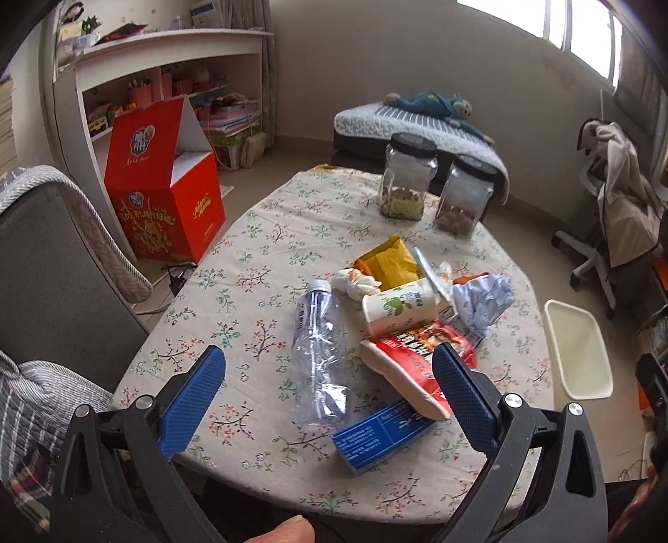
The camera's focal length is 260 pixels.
### Between the crumpled pale-blue paper ball @ column 482, row 299 and the red snack bag @ column 418, row 359, what's the distance, in cm? Leave out the unit.
15.1

### Between the blue carton @ column 382, row 435 and the floral-clothed table @ column 267, row 234, what's the distance, in cm? Leave out the unit.
38.4

### Between the white tissue wad @ column 355, row 282 and the yellow wrapper @ column 390, row 261, what's the distance, in cm? Leave out the unit.
7.3

